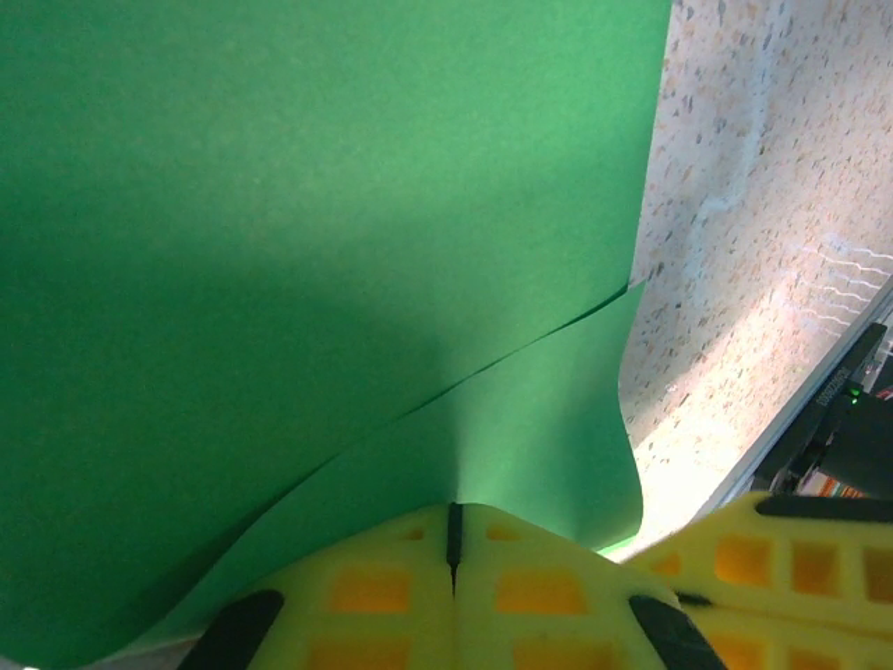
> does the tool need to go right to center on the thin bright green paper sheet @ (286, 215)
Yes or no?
no
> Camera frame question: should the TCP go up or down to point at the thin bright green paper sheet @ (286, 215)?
up
